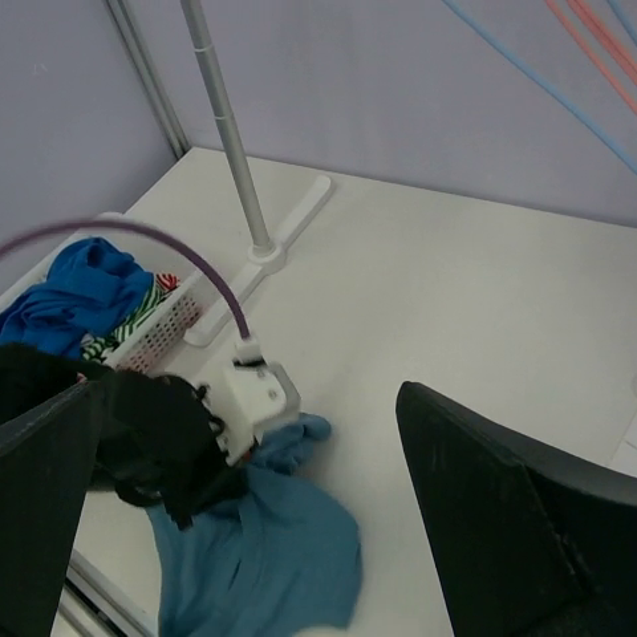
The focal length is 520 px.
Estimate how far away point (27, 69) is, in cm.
81.5
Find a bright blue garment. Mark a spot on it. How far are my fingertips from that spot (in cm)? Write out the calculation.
Where the fingertips would meet: at (248, 392), depth ≈ 14.9 cm
Bright blue garment: at (94, 285), depth ≈ 64.9 cm
Forward = object depth − fingertip depth = 64.9 − 14.9 = 50.0 cm
Right of the fingertips ≈ -19.8 cm
Down from the fingertips ≈ -6.7 cm
Distance = √(forward² + right² + down²) = √(50.0² + (-19.8)² + (-6.7)²) = 54.2 cm
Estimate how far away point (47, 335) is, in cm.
63.8
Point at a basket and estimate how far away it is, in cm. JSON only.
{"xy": [159, 332], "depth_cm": 68.8}
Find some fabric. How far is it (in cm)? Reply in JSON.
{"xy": [97, 348], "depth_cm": 66.1}
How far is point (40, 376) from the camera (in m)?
0.339
